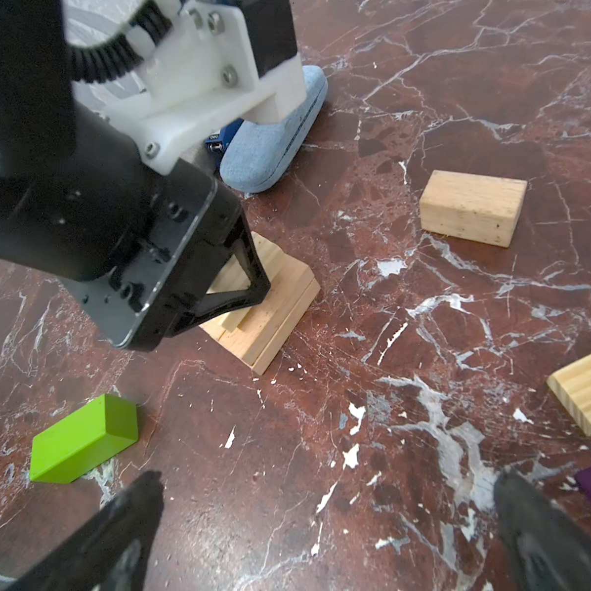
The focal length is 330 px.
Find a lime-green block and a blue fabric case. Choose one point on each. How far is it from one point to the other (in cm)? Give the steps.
Lime-green block: at (98, 431), depth ≈ 22.4 cm
Blue fabric case: at (263, 149), depth ≈ 30.7 cm
Gap in the image plane ≈ 23.1 cm
Depth gap = 30.7 − 22.4 = 8.3 cm
Straight-line distance = √(gap in the image plane² + depth gap²) = √(23.1² + 8.3²) = 24.5 cm
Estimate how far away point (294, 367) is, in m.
0.234
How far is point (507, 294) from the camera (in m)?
0.211
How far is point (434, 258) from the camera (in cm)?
23.9
